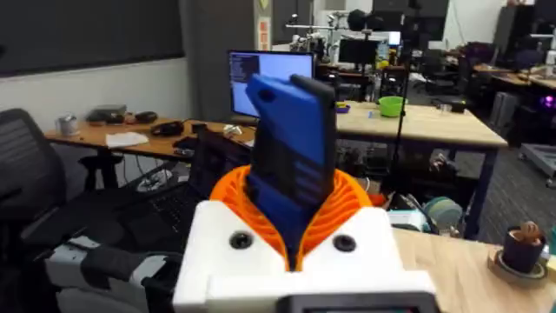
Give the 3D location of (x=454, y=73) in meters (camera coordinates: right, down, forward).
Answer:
(3.102, -1.406, 5.683)

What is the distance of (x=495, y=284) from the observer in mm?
715

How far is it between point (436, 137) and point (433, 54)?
424.7 cm

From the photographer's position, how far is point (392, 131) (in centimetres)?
215.6

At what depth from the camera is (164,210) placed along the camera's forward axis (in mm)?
942

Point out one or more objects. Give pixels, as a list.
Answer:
- screwdriver (291, 149)

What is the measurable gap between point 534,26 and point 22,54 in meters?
6.595

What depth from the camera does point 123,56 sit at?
2407 millimetres

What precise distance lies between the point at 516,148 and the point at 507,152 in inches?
10.63

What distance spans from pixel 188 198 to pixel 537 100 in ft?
16.549

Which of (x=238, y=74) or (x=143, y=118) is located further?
(x=143, y=118)

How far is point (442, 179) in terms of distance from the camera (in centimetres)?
225.4

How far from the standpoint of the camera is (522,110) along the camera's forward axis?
14.085 feet

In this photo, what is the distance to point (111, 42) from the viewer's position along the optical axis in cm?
229.0

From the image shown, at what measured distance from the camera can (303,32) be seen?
17.450 feet

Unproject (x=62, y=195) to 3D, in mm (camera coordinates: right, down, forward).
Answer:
(-1180, 233, 1707)

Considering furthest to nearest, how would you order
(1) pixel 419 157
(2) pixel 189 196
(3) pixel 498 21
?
1. (3) pixel 498 21
2. (1) pixel 419 157
3. (2) pixel 189 196

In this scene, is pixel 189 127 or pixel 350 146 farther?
pixel 350 146
